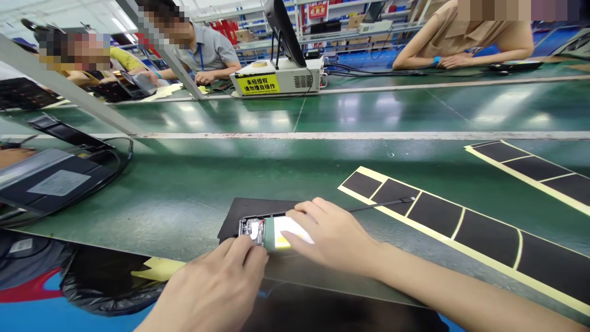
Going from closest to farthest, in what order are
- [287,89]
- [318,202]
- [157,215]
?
[318,202] < [157,215] < [287,89]

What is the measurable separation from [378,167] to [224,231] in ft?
1.21

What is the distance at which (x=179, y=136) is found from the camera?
0.55 m

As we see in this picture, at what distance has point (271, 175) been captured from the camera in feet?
1.14

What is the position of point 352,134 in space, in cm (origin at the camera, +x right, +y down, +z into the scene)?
(17.3, -12.4, 42.7)

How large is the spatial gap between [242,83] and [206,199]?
0.77 metres

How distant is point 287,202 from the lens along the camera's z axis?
29.7 centimetres

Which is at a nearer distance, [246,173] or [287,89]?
[246,173]

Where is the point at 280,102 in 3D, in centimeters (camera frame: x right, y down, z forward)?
(-7.4, -45.4, 77.1)

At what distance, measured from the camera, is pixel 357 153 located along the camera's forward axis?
0.37m

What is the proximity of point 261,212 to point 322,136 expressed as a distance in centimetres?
32.7

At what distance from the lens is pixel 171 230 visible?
0.28m

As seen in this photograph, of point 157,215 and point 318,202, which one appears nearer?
point 318,202

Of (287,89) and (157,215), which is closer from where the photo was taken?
(157,215)

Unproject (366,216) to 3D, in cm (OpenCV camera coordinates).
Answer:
(12.8, 12.0, 25.7)

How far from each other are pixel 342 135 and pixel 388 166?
17.3 cm

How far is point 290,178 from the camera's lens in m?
0.34

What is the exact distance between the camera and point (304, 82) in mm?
677

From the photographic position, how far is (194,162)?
1.397 feet

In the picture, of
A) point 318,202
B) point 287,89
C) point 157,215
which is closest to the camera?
point 318,202

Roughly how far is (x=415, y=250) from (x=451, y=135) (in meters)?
0.42

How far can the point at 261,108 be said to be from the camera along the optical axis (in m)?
0.83

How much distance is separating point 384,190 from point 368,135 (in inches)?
9.05
